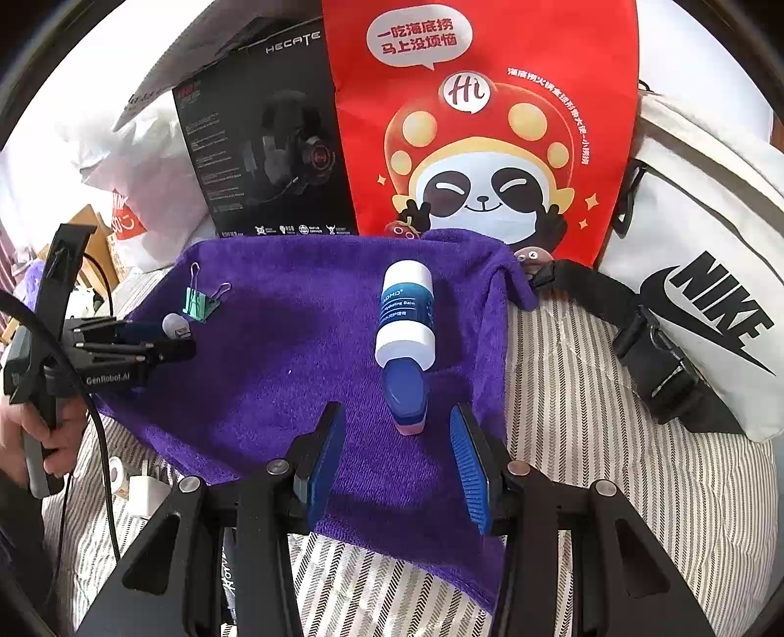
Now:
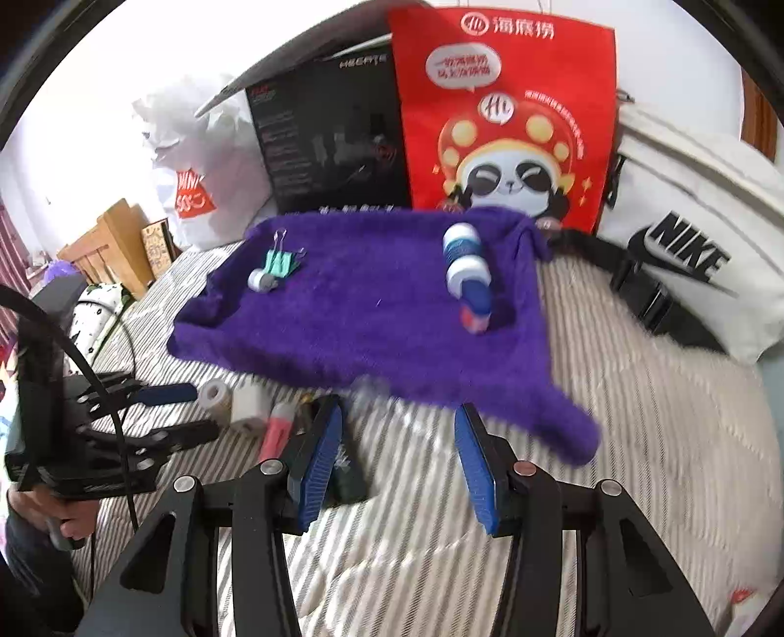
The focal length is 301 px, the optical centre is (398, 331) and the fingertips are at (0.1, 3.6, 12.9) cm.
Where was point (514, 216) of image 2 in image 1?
[486, 246]
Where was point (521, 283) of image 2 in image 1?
[486, 347]
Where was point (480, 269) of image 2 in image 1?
[419, 341]
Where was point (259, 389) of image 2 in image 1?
[152, 483]
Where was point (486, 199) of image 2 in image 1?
[449, 220]
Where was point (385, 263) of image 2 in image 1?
[312, 310]
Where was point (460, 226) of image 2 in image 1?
[405, 265]
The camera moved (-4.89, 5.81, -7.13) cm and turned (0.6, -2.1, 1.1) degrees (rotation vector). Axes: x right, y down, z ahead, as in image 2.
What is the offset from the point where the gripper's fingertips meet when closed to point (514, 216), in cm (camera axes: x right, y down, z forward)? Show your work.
In image 1: (486, 246)
Lens distortion: too large to triangulate
Depth ~ 28.2 cm
Right of the camera ~ 12.1 cm
Down from the camera ~ -12.0 cm
Offset = (right, down, depth) - fingertips = (12.1, -12.0, 28.2) - (0.1, 3.6, 12.9) = (12.0, -15.6, 15.3) cm
Would the fingertips close on that exact spot? no
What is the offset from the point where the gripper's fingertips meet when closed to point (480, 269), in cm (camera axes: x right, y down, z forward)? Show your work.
In image 1: (419, 341)
Lens distortion: small
Corrected for the turn = (419, 341) rotated by (-0.6, 2.1, -1.1) degrees = (430, 344)
Shift in y = 344 - 269 = 75 px
Pixels from centre = 344 - 331 = 13 px
Depth = (focal length * move down - pixels from centre * move ahead) / shift = (301 * 5.81 - 13 * (-7.13)) / 75 = (1748.81 - (-92.69)) / 75 = 1841.5 / 75 = 24.6 cm
Right of the camera ~ 6.9 cm
Down from the camera ~ -5.3 cm
Offset = (right, down, depth) - fingertips = (6.9, -5.3, 24.6) - (0.1, 3.6, 12.9) = (6.8, -8.9, 11.7) cm
Would the fingertips close on that exact spot? no
